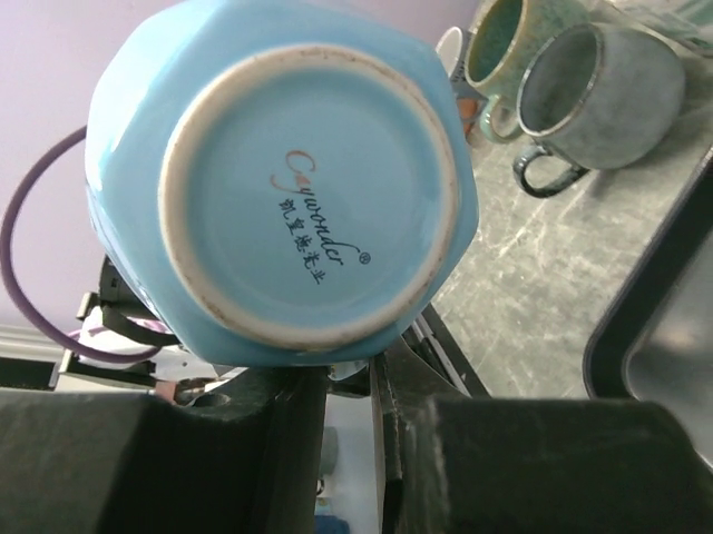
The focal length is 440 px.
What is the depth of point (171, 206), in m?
0.071
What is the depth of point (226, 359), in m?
0.087
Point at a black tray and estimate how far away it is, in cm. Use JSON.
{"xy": [650, 347], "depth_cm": 29.6}
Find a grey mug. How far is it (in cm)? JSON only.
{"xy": [599, 95], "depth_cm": 27.8}
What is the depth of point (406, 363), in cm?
9.5
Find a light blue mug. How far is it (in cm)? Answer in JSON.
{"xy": [281, 188], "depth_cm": 7.5}
